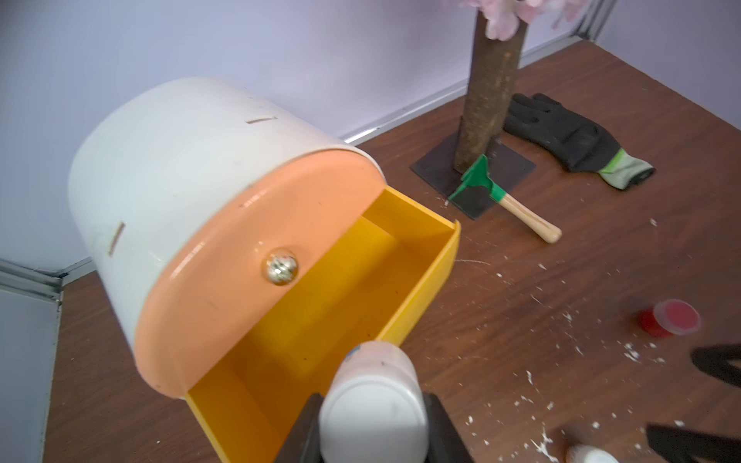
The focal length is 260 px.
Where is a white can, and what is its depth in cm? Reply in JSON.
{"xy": [371, 413], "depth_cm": 7.5}
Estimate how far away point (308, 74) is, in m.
0.406
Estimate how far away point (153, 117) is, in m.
0.184
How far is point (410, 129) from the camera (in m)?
0.492
